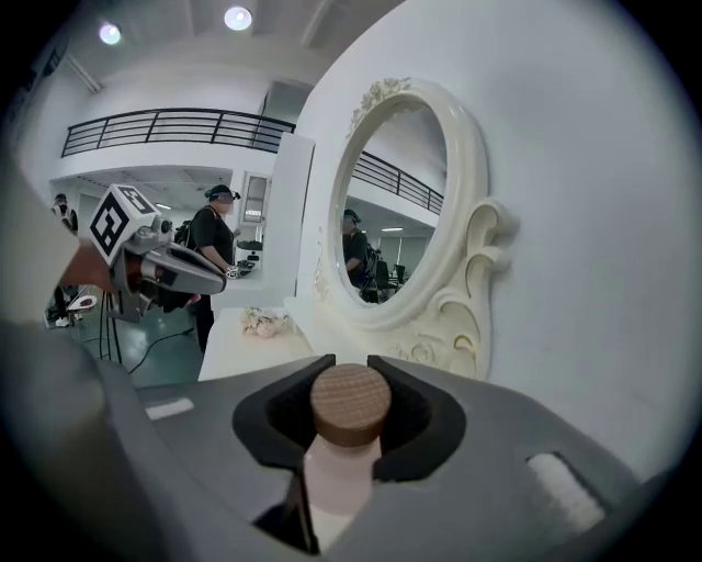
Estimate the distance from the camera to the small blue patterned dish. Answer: I can't see the small blue patterned dish here.
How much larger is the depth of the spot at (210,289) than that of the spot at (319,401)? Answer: About 10.3 centimeters.
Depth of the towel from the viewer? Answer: I'd need a view that shows the towel, and this one doesn't.
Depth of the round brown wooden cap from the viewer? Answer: Depth: 7.4 centimeters.
